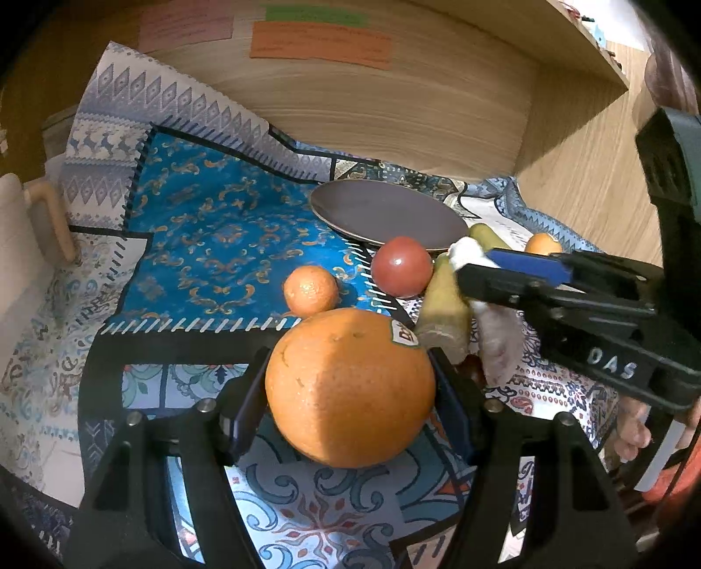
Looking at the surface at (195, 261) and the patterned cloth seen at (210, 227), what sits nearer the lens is the surface at (195, 261).
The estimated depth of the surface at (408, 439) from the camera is 7.9 cm.
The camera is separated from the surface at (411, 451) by 11.1 cm.
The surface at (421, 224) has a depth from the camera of 32.4 cm.
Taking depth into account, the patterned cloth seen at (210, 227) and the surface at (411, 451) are 26.6 cm apart.
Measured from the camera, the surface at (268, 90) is 29.3 cm away.
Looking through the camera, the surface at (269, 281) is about 21.1 cm away.
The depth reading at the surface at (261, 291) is 20.0 cm.
